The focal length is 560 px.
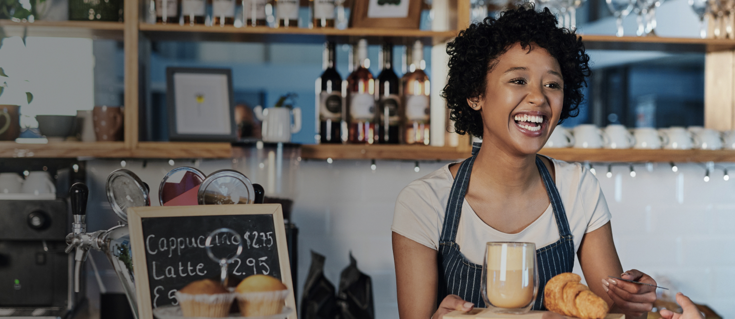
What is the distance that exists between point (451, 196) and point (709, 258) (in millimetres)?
1608

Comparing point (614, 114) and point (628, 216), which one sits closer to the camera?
point (628, 216)

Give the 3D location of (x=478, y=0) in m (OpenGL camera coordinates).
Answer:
(0.41, 0.58, -2.06)

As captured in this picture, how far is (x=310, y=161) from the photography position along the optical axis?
2.17 metres

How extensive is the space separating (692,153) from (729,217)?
56 cm

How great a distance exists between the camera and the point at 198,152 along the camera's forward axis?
1.87m

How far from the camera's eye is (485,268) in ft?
2.97

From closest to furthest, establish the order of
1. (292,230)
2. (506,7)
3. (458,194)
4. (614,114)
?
(458,194)
(292,230)
(506,7)
(614,114)

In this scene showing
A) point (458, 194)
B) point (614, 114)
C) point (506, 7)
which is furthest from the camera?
point (614, 114)

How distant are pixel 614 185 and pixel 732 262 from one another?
62cm

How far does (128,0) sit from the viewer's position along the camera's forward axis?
1.81 metres

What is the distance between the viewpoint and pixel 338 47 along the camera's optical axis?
239 inches

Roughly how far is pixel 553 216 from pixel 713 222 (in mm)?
1410

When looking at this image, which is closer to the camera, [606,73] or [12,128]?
[12,128]

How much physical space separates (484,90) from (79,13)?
1376 millimetres

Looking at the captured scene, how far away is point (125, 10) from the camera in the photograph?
181 cm

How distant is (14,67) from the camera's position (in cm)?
205

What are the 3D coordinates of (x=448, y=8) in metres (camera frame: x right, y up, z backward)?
(0.30, 0.57, -2.09)

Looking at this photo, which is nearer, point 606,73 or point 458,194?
point 458,194

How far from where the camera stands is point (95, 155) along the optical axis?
5.98ft

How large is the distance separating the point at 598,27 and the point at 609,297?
154 inches

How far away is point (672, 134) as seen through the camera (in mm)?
2066

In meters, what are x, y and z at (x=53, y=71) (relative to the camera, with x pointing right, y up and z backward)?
(-1.21, 0.34, -2.16)
